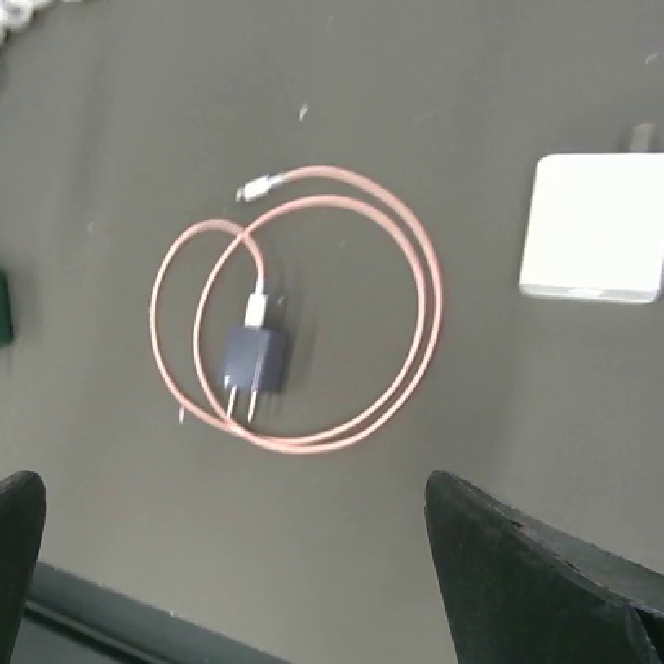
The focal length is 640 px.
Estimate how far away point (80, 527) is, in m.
0.413
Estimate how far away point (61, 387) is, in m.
0.426
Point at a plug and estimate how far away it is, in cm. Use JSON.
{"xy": [255, 349], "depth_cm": 33.4}
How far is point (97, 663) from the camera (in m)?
0.399
